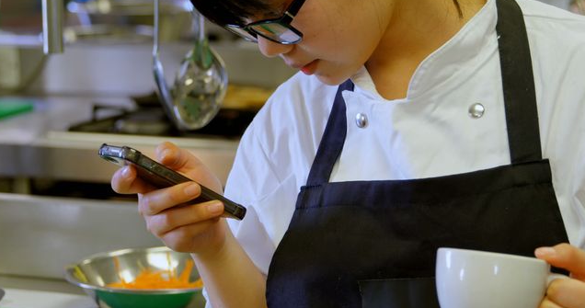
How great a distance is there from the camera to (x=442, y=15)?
1.18 metres

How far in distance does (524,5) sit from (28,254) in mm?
1023

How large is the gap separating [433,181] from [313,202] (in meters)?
0.13

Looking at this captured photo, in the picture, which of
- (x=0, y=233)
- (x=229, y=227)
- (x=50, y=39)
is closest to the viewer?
(x=229, y=227)

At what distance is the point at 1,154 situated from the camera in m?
2.50

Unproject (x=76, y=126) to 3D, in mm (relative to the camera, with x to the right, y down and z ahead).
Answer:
(-457, -58, 2511)

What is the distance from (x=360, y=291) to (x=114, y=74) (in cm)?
192

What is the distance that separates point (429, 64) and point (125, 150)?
309 mm

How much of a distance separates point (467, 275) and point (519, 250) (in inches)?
9.5

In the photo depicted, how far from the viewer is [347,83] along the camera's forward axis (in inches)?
48.2

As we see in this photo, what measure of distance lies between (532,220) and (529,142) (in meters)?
0.07

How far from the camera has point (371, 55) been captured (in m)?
1.19

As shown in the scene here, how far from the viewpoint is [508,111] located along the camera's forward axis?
114 centimetres

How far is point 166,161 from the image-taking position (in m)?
1.20

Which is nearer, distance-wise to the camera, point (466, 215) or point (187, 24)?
point (466, 215)

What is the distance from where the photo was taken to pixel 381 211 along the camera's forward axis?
1168mm

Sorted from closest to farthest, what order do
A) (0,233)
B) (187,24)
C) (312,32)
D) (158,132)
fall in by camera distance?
1. (312,32)
2. (0,233)
3. (158,132)
4. (187,24)

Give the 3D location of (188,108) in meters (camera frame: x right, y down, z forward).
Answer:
(-0.15, -0.07, 1.69)

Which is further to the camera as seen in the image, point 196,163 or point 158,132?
point 158,132

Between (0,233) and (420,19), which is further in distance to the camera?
(0,233)

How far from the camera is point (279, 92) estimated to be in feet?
4.23

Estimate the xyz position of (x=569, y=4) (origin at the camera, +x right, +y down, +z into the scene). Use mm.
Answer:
(675, -365, 2913)

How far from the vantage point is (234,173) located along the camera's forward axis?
1310 millimetres
